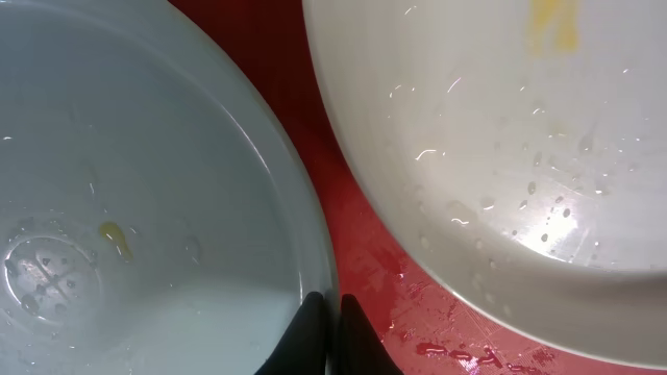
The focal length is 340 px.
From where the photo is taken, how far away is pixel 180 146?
0.329 ft

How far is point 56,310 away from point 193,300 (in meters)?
0.05

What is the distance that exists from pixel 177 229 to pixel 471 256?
0.09 meters

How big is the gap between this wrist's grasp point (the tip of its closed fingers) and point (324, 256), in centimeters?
1.6

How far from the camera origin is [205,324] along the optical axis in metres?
0.11

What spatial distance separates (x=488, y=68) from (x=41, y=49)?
0.399 feet

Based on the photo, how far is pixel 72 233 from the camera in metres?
0.11

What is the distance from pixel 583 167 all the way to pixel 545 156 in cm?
1.1

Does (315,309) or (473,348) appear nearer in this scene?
(315,309)

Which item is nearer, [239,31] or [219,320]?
[239,31]

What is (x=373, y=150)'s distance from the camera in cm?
8.8

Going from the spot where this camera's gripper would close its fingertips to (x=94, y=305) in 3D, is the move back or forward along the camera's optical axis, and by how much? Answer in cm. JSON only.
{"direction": "forward", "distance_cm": 1.9}

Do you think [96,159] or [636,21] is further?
[96,159]

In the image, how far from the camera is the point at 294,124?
0.10m

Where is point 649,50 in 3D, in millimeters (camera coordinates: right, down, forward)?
(77, -33, 81)

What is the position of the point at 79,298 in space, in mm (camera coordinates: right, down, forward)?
(-85, 38, 113)

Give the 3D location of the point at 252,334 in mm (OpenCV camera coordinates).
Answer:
(-26, 50, 114)

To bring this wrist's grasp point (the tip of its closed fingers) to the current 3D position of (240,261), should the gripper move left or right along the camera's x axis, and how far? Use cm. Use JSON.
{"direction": "left", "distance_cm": 2.9}

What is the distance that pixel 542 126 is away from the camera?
8.8 centimetres

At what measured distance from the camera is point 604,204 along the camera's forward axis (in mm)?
93

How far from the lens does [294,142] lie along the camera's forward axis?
0.10 metres

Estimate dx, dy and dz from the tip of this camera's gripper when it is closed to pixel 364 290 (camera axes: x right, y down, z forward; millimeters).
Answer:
(11, -2, 13)

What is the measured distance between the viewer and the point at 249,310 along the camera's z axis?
4.39 inches

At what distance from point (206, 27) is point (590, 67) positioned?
3.93 inches

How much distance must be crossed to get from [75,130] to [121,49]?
0.03 m
